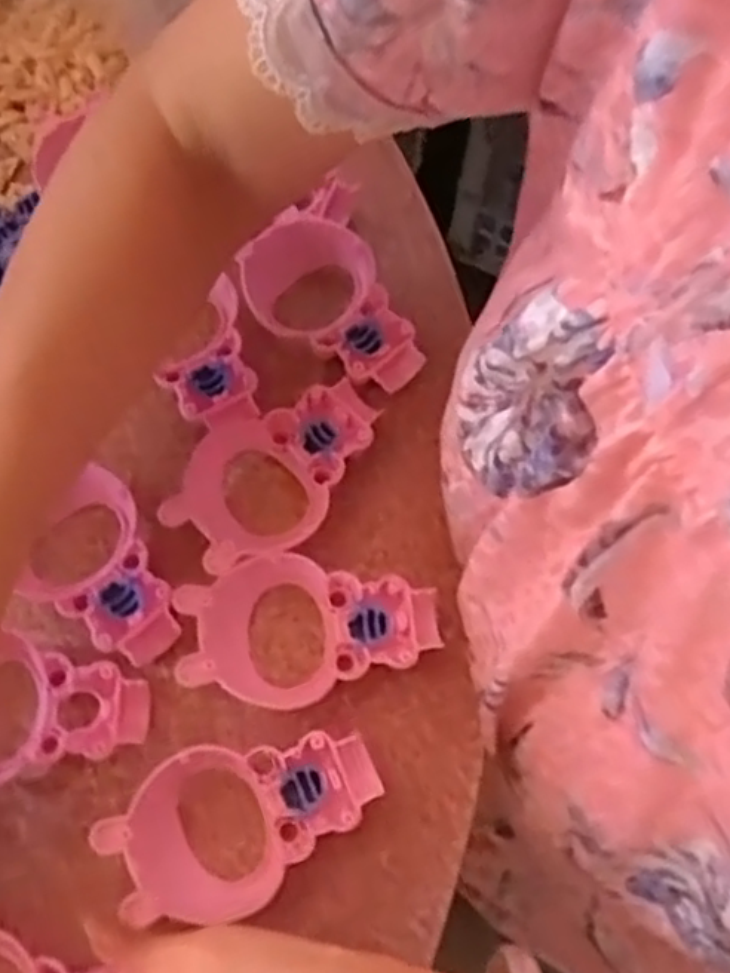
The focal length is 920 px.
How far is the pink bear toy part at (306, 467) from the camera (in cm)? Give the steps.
Edge pixels: (324, 385), (212, 574)
Actual size: about 9.5 cm
Apparent size = sqrt((324 - 212)^2 + (574 - 385)^2) = 220 px
Depth = focal length * actual size / apparent size = 920 * 9.5 / 220 = 39.7 cm
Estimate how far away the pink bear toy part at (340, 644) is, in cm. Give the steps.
Edge pixels: (174, 607), (433, 601)
Actual size: about 10.5 cm
Apparent size = sqrt((433 - 174)^2 + (607 - 601)^2) = 259 px
Depth = focal length * actual size / apparent size = 920 * 10.5 / 259 = 37.3 cm
